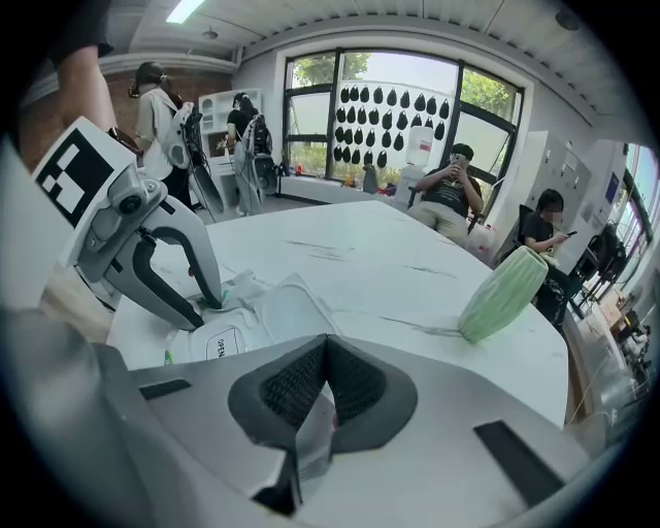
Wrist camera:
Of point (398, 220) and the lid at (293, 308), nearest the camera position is the lid at (293, 308).
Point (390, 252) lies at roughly 289 mm from the camera.
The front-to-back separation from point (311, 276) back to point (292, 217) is 141 mm.
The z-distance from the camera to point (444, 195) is 1085 mm.
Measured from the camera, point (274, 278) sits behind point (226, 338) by 93 mm.
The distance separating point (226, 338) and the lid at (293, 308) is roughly 77 mm.
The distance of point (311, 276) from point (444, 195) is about 1440 mm.
